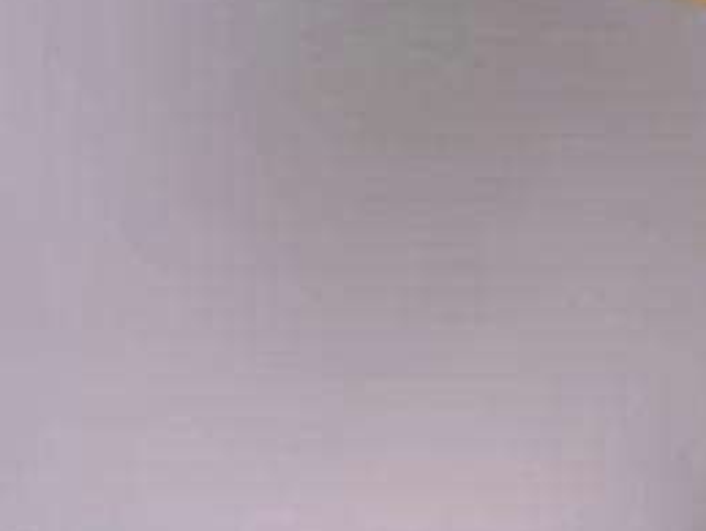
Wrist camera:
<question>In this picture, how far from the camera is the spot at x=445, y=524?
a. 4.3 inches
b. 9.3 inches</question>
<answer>b.</answer>
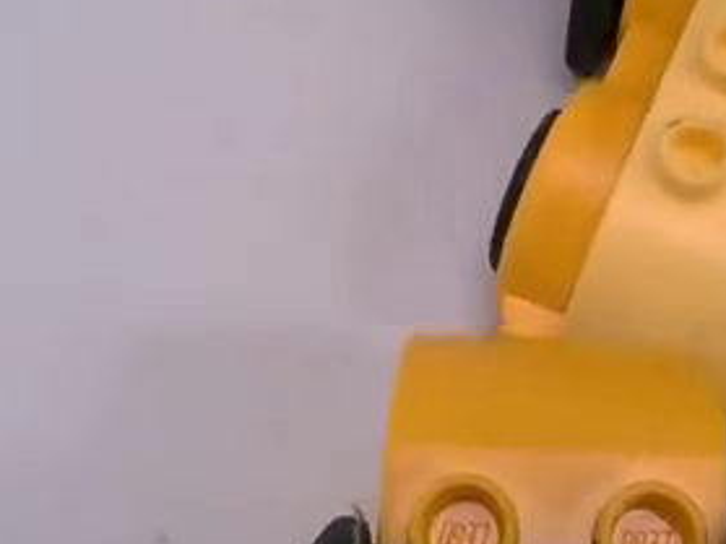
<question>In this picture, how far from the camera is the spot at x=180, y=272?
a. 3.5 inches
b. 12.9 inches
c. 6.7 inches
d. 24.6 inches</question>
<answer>c.</answer>
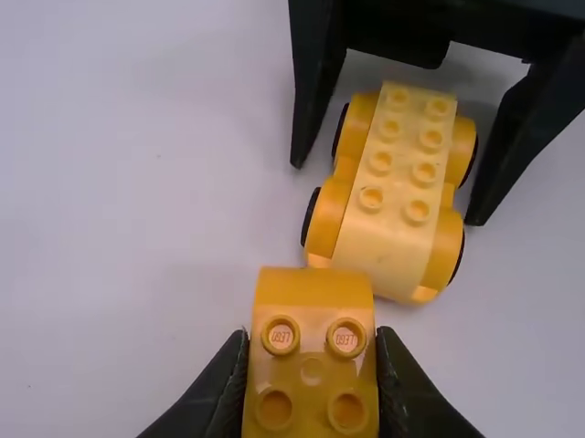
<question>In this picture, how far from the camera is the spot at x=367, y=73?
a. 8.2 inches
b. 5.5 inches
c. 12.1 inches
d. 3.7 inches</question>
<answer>a.</answer>
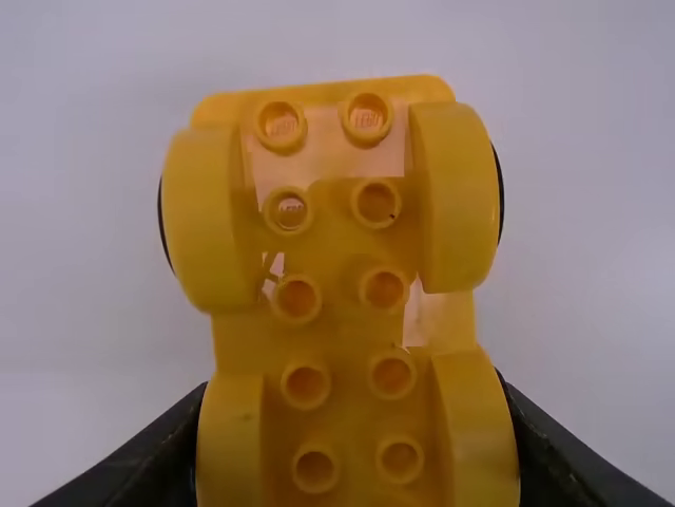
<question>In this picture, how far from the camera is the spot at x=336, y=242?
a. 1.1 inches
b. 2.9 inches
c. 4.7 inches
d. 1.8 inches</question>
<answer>b.</answer>
